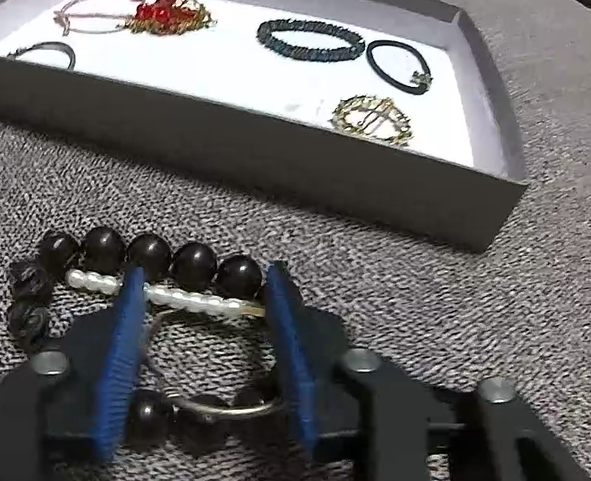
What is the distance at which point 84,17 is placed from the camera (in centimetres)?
25.3

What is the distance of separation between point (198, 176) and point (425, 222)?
0.091 meters

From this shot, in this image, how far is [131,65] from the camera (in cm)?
22.4

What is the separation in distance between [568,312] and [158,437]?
0.517 ft

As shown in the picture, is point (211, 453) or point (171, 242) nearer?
point (211, 453)

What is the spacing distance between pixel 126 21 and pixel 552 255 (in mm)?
282

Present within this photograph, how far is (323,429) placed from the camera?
72 millimetres

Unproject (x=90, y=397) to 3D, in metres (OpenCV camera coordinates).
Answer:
(-0.035, 0.029, 0.071)

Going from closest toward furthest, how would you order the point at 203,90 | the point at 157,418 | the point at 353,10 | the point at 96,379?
the point at 96,379 < the point at 157,418 < the point at 203,90 < the point at 353,10

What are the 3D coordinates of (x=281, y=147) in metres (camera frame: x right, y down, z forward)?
(-0.005, -0.032, 0.157)

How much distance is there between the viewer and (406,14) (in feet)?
0.939

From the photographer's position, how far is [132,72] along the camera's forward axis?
8.63 inches

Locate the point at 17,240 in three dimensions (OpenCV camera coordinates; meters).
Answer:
(-0.095, 0.003, 0.135)

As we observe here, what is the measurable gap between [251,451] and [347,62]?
221 mm

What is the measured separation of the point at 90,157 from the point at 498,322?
0.563 feet

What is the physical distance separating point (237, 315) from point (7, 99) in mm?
141

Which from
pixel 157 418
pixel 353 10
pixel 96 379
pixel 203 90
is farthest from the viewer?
pixel 353 10

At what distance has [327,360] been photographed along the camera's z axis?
0.290 ft

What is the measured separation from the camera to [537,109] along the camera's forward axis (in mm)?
276

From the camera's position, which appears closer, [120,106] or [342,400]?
[342,400]

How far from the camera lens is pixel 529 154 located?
0.767ft

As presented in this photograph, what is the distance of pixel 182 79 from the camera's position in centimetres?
22.2

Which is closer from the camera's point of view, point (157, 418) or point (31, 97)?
point (157, 418)
